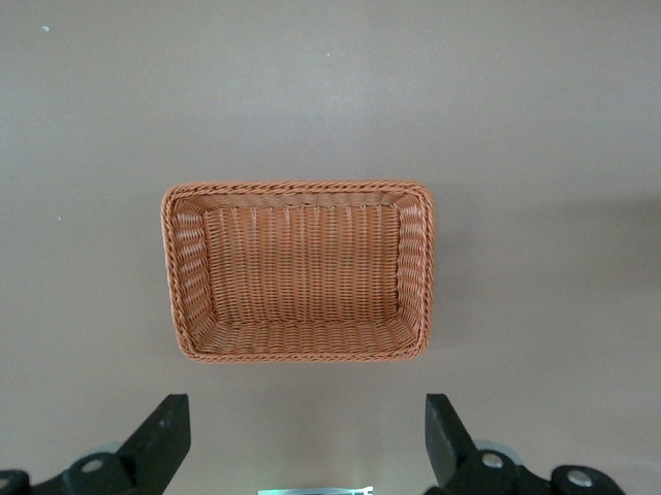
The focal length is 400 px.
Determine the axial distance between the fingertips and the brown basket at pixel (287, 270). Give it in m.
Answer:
Still 0.415 m.
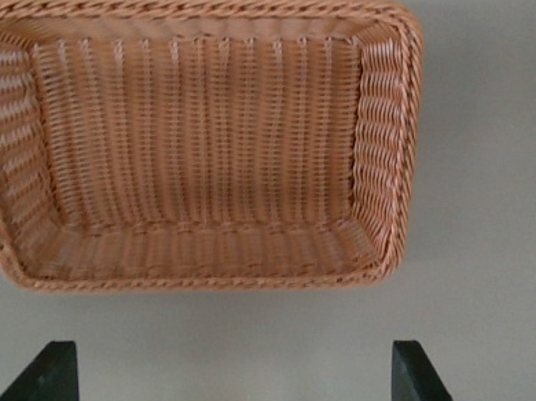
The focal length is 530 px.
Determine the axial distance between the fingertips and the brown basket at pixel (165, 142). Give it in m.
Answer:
Still 0.310 m.
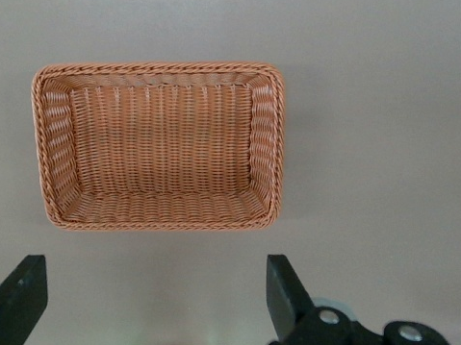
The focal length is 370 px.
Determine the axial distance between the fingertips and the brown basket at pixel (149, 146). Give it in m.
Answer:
Still 0.417 m.
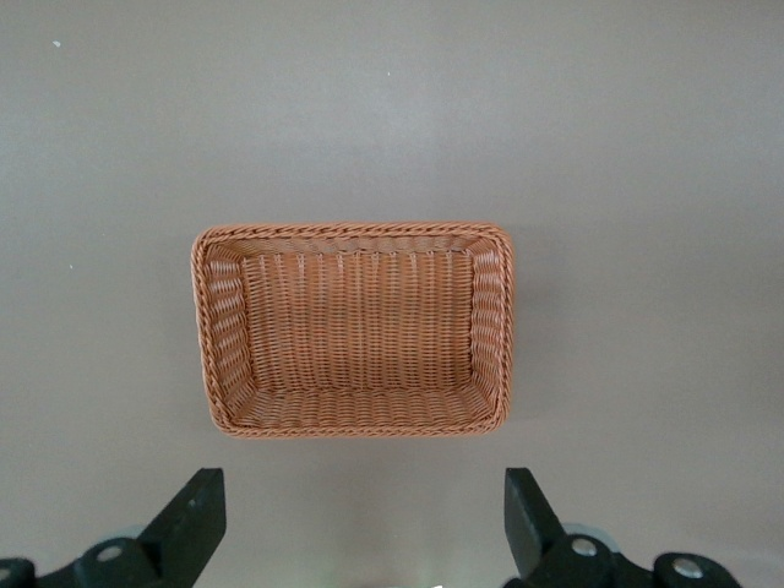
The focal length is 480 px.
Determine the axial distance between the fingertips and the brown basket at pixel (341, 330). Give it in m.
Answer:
Still 0.416 m.
